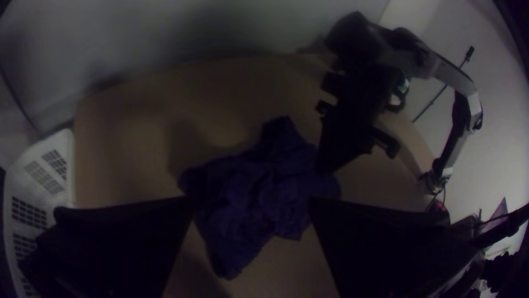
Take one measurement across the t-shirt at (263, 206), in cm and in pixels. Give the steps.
True size ≈ 17.4 cm
Endpoints: (233, 155), (283, 238)
Size in the image = √((283 − 233)² + (238 − 155)²) = 97 px
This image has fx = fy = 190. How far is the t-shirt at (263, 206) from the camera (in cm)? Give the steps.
Depth = focal length × true size ÷ size in the image = 190 × 17.4 ÷ 97 = 34.1 cm
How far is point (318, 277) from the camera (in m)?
0.286
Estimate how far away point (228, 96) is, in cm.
48.0
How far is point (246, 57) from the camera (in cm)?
59.9
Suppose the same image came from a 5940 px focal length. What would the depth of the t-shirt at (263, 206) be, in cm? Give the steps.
Depth = focal length × true size ÷ size in the image = 5940 × 17.4 ÷ 97 = 1065.5 cm
